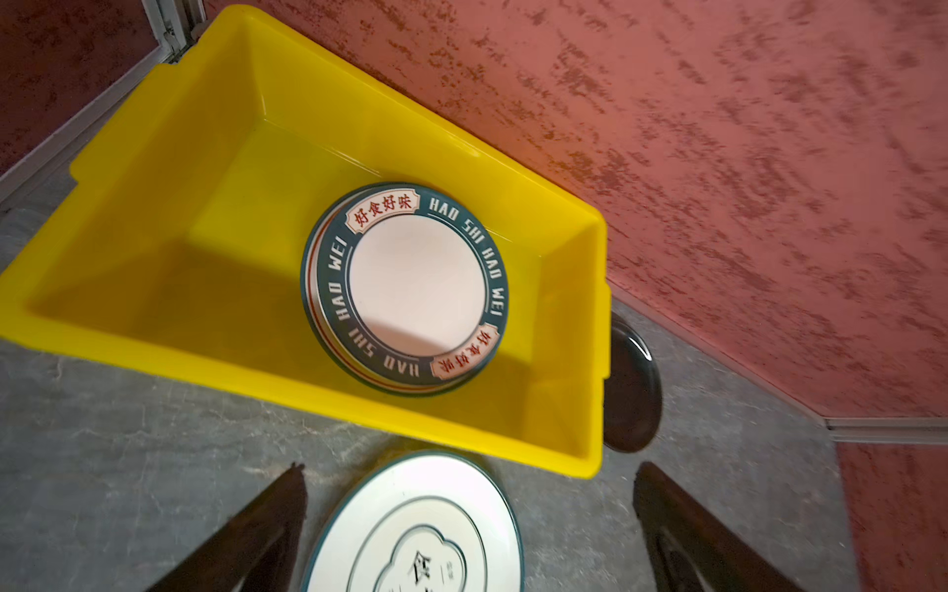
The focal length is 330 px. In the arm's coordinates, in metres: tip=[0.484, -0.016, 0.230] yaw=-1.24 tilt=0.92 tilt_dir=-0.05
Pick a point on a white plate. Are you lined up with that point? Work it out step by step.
White plate: at (419, 531)
Spot straight below the gripper: (353, 451)
Gap right in the picture ≈ 0.060 m
Gap up in the picture ≈ -0.060 m
Picture right, in the arm's axes = (cos(yaw), sin(yaw)) = (cos(-1.24), sin(-1.24)) = (0.325, -0.946)
Picture up, in the arm's axes = (-sin(yaw), cos(yaw)) = (0.946, 0.325)
Move = gap right × picture right + gap up × picture up = 0.060 × (0.325, -0.946) + (-0.060) × (0.946, 0.325) = (-0.037, -0.076) m
Target = tip + move = (0.484, -0.016) + (-0.037, -0.076) = (0.447, -0.092) m
Length of the move = √((-0.037)² + (-0.076)²) = 0.085 m
Lined up (within 0.02 m)? 0.085 ≥ 0.02, so no
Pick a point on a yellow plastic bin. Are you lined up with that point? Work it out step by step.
Yellow plastic bin: at (153, 280)
Spot straight below the gripper: (353, 451)
Gap right in the picture ≈ -0.155 m
Gap up in the picture ≈ 0.112 m
Picture right, in the arm's axes = (cos(yaw), sin(yaw)) = (cos(-1.24), sin(-1.24)) = (0.325, -0.946)
Picture up, in the arm's axes = (-sin(yaw), cos(yaw)) = (0.946, 0.325)
Move = gap right × picture right + gap up × picture up = -0.155 × (0.325, -0.946) + 0.112 × (0.946, 0.325) = (0.056, 0.183) m
Target = tip + move = (0.484, -0.016) + (0.056, 0.183) = (0.540, 0.167) m
Length of the move = √(0.056² + 0.183²) = 0.191 m
Lined up (within 0.02 m)? 0.191 ≥ 0.02, so no
